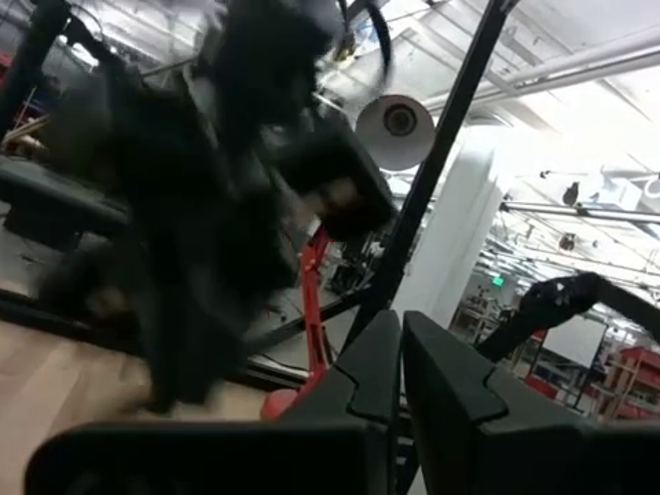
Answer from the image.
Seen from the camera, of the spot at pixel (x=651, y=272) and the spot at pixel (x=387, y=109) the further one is the spot at pixel (x=651, y=272).
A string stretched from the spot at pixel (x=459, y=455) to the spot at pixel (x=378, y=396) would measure 15 mm.
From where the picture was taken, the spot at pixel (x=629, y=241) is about 5010 mm away.
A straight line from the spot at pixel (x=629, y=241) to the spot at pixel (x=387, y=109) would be 5377 mm long.
